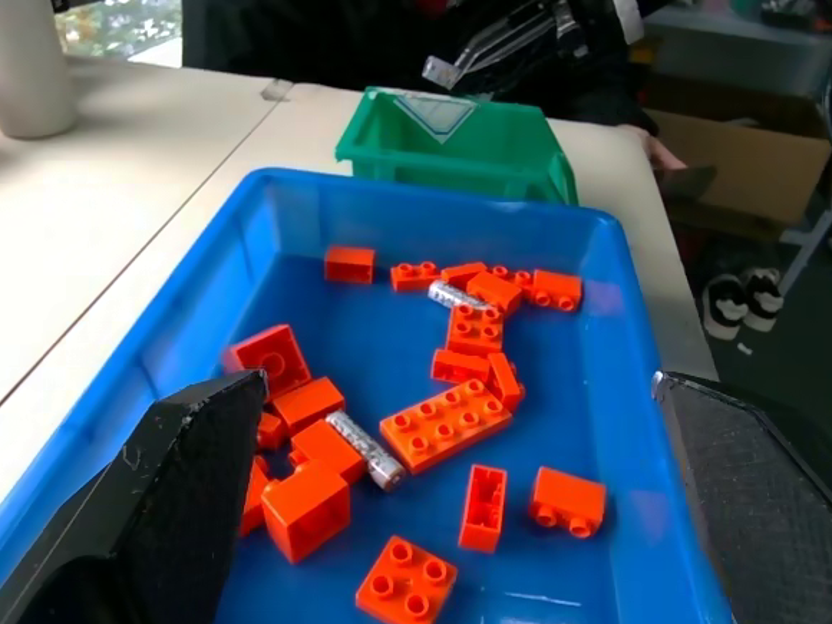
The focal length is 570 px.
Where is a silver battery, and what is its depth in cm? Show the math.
Position in the image: (383, 466)
Edge pixels: (329, 414), (398, 483)
Span in the image = √((398 - 329)² + (483 - 414)²) = 98 px
Actual span ≈ 4.4 cm
Depth = focal length × actual span / span in the image = 570 × 4.4 / 98 = 25.6 cm
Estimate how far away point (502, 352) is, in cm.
31.5
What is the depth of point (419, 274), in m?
0.348
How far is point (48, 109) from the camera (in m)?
0.463
